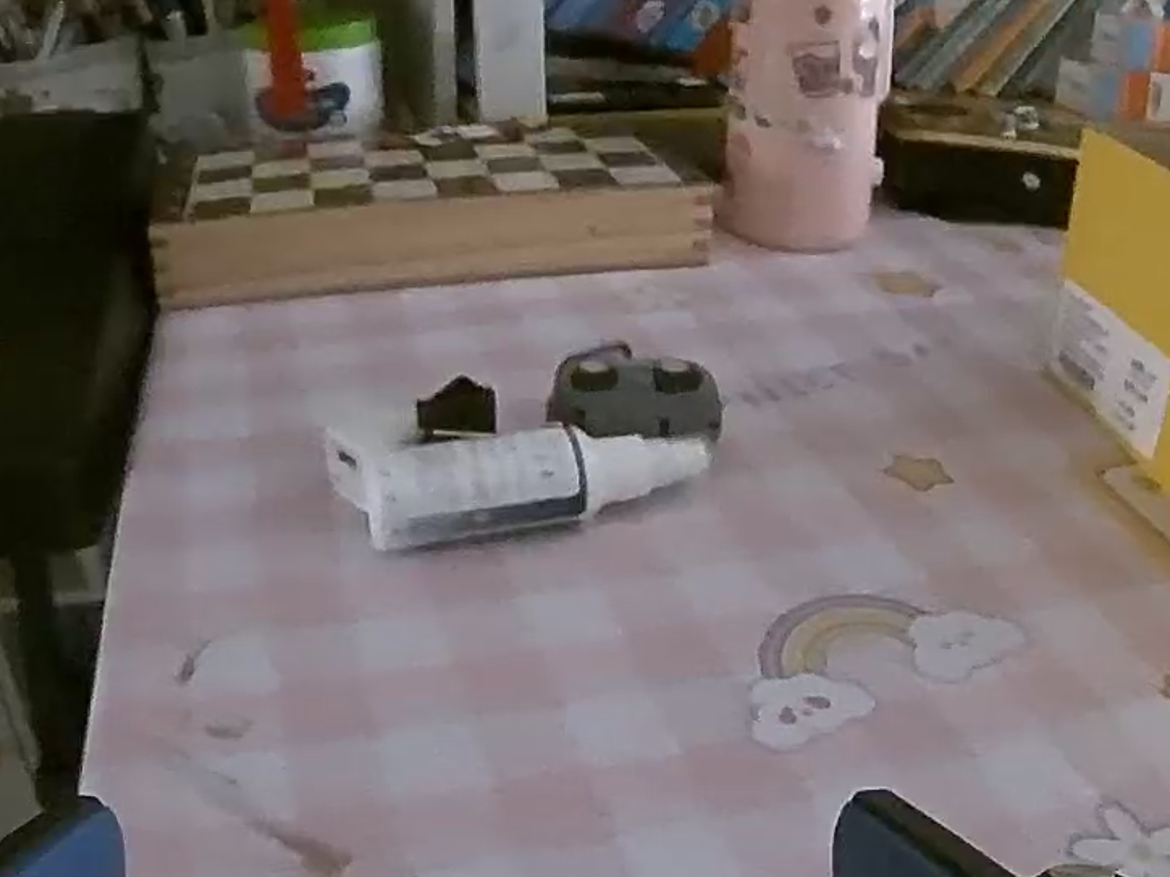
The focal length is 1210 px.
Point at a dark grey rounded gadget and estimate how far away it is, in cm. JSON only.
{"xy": [634, 398], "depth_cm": 42.2}
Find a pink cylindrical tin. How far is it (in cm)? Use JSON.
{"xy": [807, 118], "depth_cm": 59.8}
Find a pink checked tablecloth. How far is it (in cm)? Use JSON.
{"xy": [561, 696], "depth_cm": 33.8}
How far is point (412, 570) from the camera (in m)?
0.391
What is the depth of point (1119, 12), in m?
0.799
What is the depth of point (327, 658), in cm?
35.4
